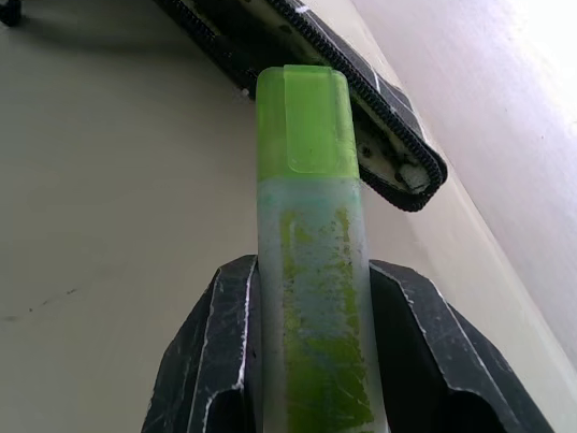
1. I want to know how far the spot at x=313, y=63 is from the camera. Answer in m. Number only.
0.120
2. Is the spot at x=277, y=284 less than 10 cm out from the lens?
Yep.
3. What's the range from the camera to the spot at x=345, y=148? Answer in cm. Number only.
9.7
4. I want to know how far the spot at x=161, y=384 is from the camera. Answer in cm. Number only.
6.0
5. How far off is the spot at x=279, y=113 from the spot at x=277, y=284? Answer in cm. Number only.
4.0
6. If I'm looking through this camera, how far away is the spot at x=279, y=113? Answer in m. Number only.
0.098
